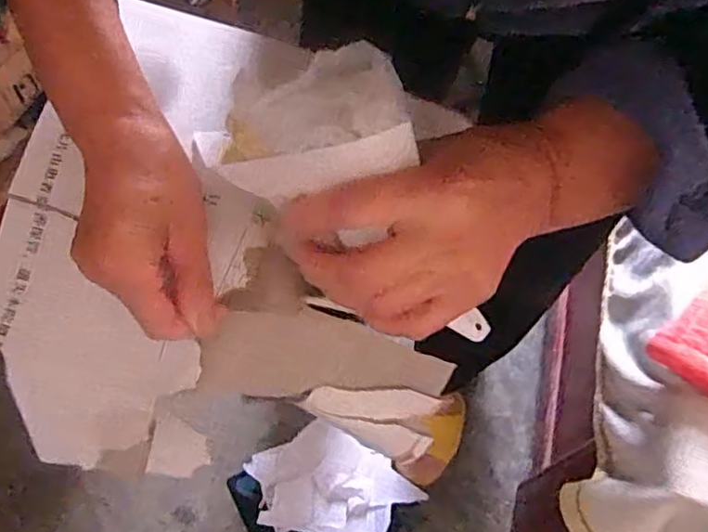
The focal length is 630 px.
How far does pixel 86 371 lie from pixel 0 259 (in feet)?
0.293

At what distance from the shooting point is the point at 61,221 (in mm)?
358

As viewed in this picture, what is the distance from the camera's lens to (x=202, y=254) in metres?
0.308

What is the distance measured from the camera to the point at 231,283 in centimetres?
32.6

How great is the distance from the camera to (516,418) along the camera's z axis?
103.5 centimetres

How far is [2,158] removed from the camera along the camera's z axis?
3.315 feet

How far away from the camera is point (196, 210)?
1.007ft

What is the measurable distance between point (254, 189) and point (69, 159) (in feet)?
0.474

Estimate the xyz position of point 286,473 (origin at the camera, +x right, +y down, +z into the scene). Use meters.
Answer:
(-0.106, 0.317, 0.953)

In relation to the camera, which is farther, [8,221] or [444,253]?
[8,221]

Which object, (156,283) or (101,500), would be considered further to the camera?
(101,500)

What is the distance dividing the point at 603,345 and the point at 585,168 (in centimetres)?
53.9

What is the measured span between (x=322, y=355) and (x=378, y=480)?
0.598 meters

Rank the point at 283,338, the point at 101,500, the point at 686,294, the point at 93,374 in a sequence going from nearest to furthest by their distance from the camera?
1. the point at 93,374
2. the point at 283,338
3. the point at 686,294
4. the point at 101,500

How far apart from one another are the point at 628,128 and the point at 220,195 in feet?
0.642

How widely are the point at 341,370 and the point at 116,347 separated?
162mm

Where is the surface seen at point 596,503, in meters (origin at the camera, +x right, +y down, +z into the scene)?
(0.222, 0.222, 0.625)

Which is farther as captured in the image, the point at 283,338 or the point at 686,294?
the point at 686,294

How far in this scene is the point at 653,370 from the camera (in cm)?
64.9

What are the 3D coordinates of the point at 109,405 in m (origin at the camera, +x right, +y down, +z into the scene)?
(-0.139, 0.079, 0.340)

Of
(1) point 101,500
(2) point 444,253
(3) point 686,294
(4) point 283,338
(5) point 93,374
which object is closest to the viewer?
(2) point 444,253

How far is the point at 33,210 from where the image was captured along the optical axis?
1.162 feet

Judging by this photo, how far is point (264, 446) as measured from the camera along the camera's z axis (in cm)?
97.1
